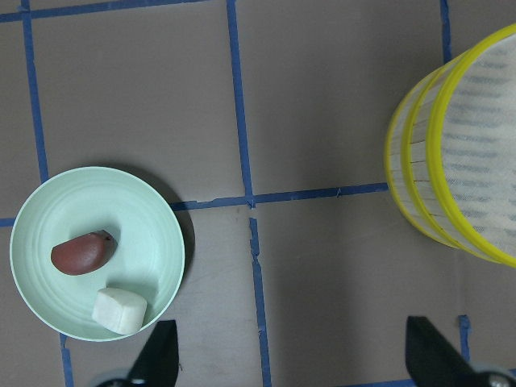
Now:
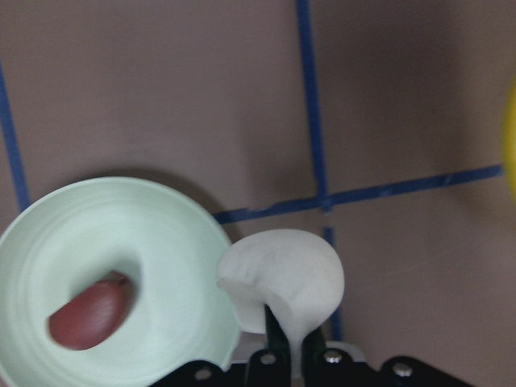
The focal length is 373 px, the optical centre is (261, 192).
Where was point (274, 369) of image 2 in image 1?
on the gripper
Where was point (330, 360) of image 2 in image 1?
on the gripper
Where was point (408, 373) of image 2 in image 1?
on the gripper
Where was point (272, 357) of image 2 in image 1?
on the gripper
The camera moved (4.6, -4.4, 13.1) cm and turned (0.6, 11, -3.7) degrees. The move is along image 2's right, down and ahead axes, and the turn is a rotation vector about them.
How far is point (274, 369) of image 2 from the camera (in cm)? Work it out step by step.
Match in image 1: it moves with the camera, so can't triangulate
Depth by eye ≈ 10.9 cm
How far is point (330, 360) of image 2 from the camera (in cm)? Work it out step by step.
Match in image 1: it moves with the camera, so can't triangulate
Depth by eye ≈ 11.2 cm
